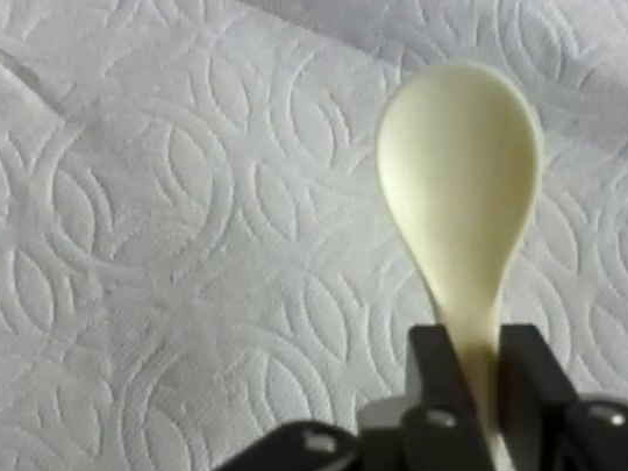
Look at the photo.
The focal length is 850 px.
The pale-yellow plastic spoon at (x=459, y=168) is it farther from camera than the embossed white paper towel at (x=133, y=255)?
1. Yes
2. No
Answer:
2.
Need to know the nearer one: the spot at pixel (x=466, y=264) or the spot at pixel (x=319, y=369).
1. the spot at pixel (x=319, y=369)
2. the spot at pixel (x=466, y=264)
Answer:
2.
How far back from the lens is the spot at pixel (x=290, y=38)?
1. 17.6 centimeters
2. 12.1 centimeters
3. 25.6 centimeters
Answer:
3.
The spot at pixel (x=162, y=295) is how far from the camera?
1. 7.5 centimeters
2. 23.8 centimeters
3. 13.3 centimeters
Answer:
2.
